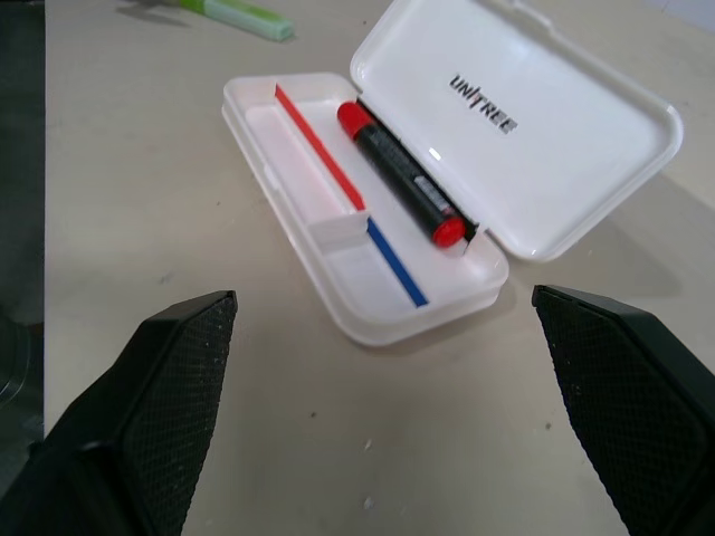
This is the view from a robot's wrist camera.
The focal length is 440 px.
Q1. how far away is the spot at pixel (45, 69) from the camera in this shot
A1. 28.4 cm

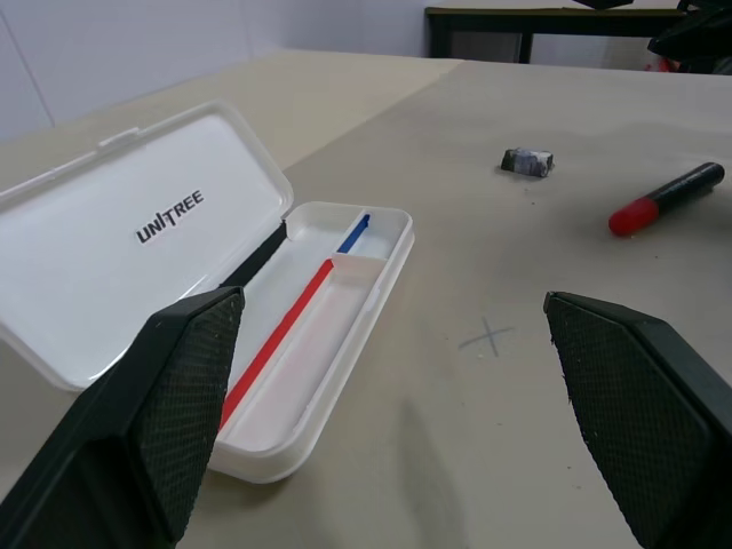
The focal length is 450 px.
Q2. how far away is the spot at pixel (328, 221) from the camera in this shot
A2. 32.4 cm

